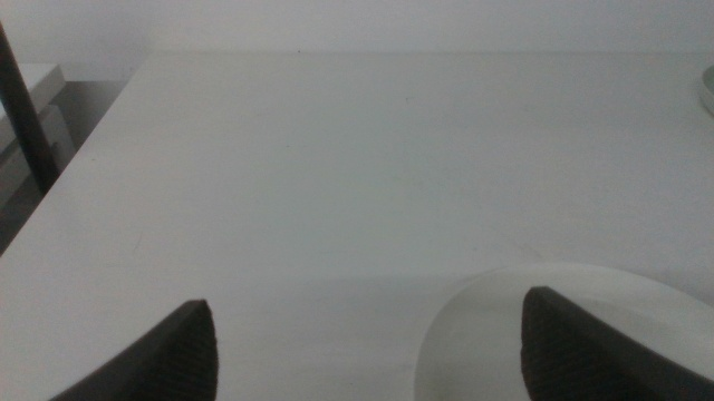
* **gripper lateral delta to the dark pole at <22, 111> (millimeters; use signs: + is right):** -251
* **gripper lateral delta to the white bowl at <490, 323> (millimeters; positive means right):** 72
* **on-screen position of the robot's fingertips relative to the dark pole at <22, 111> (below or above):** below
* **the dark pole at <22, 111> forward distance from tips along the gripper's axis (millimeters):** 274
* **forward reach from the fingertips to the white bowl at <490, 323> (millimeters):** 142
